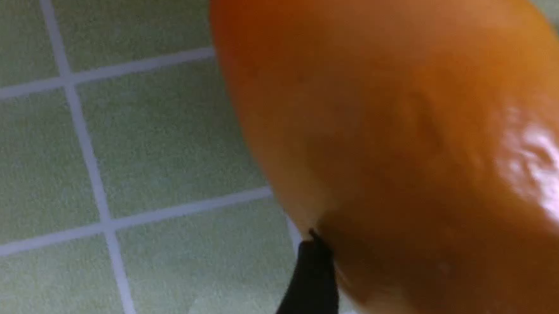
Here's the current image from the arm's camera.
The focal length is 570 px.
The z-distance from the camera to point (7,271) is 155 millimeters.
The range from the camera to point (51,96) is 153 millimeters.
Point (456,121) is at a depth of 92 millimeters.
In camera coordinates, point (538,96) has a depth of 92 millimeters.
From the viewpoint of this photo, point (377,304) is 105 millimeters away.
